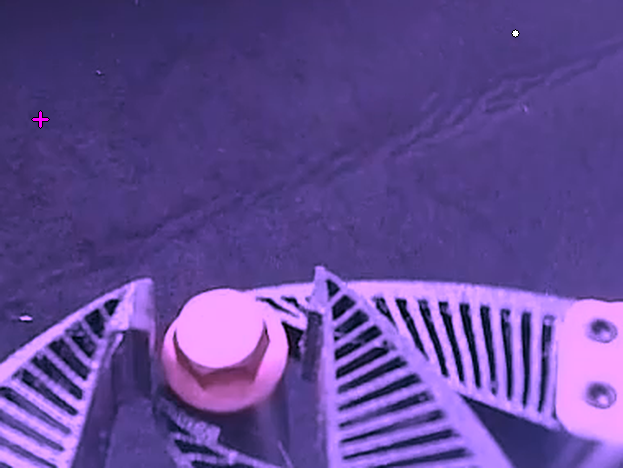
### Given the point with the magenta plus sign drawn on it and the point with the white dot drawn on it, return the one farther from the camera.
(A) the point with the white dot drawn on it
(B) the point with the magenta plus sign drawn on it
(A) the point with the white dot drawn on it

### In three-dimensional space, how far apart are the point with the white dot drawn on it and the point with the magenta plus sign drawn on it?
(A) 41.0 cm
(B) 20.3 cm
(B) 20.3 cm

